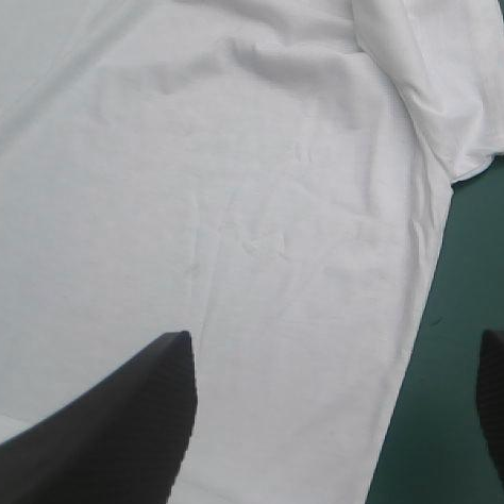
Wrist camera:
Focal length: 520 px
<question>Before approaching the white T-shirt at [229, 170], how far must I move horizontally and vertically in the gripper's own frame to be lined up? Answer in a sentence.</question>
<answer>Shift 3.0 in to the left and 1.0 in down.</answer>
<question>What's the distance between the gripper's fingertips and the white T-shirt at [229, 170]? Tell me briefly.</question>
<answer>roughly 11.7 in</answer>
